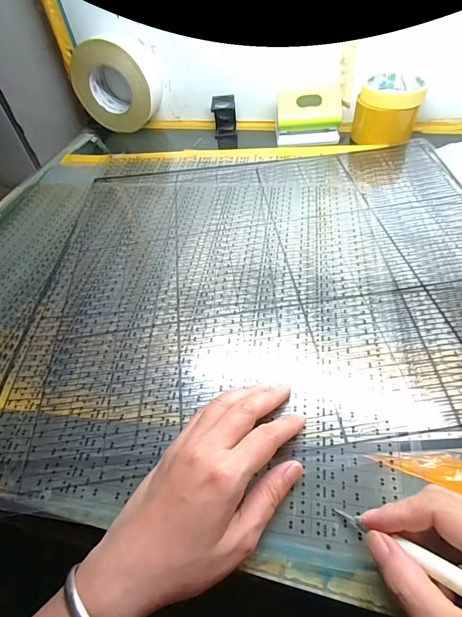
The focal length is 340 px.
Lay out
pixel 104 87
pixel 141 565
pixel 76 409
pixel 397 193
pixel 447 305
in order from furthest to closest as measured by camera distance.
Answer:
pixel 104 87, pixel 397 193, pixel 447 305, pixel 76 409, pixel 141 565

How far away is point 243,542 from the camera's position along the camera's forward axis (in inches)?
7.72

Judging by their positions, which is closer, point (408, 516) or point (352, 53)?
point (408, 516)

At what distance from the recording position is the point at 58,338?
0.335 m

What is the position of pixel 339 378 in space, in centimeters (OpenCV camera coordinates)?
(8.9, 5.8, 27.9)

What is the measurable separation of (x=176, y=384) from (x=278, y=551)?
0.459 ft

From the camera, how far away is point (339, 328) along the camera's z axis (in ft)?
1.022

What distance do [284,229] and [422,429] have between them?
0.258m

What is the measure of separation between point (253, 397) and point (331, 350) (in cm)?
9.0

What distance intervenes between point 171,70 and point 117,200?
0.967ft

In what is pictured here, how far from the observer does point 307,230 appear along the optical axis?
40.9cm

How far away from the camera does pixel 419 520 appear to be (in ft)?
0.594

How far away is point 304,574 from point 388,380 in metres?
0.149

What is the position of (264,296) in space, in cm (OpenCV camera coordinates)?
(3.4, -1.2, 34.6)

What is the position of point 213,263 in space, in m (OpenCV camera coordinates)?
(-0.020, -0.050, 0.384)

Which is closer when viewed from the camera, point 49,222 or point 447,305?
point 447,305

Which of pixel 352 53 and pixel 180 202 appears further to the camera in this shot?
pixel 352 53

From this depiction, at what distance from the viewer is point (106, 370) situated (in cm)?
30.7

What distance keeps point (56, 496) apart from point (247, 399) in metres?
0.156

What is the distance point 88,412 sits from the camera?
28.4 centimetres

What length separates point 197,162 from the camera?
0.545 meters

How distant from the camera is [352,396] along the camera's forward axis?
268 millimetres

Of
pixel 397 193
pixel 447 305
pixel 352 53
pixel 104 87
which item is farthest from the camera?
pixel 104 87
